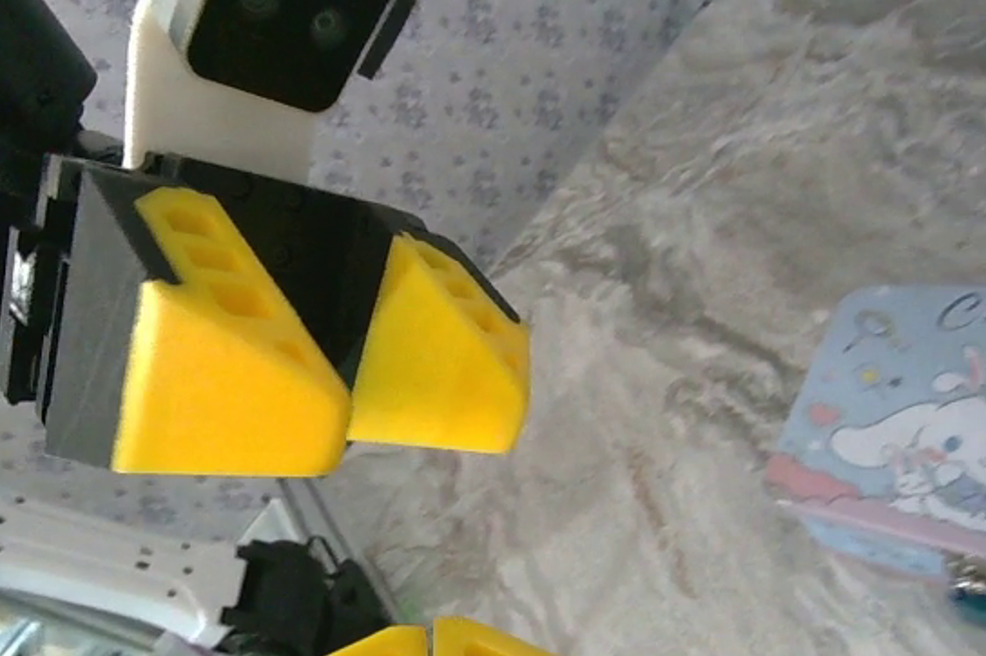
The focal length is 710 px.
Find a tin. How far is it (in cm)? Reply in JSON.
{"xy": [907, 432], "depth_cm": 31.9}
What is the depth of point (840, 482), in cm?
32.7
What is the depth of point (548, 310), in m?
0.666
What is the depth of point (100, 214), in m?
0.124
